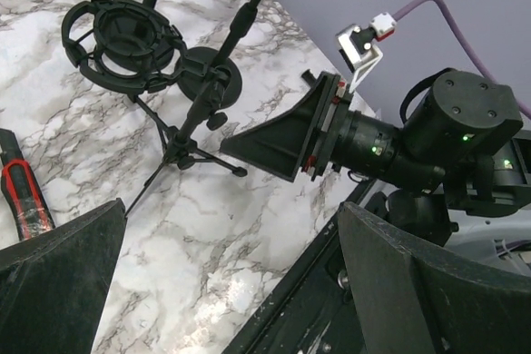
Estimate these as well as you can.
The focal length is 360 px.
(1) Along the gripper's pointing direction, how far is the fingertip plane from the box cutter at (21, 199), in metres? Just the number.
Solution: 0.125
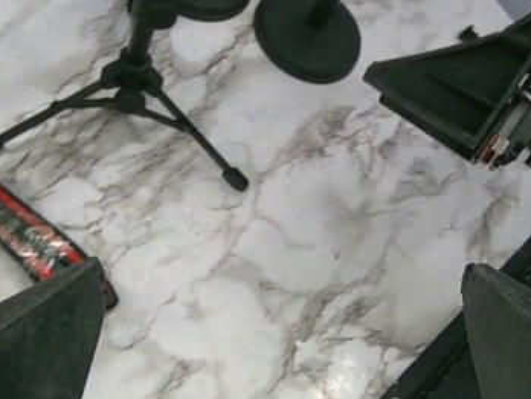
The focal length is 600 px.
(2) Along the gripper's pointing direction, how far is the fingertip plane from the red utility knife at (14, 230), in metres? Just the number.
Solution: 0.155
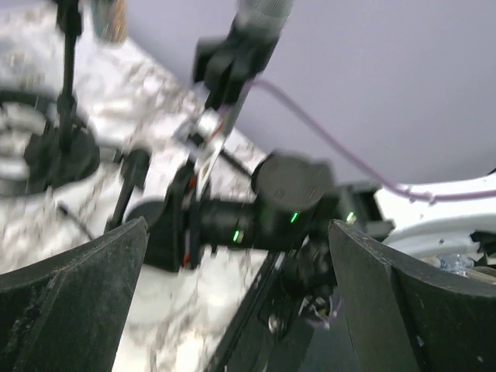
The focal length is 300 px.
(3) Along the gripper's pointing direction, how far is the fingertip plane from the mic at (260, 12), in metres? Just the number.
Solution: 0.200
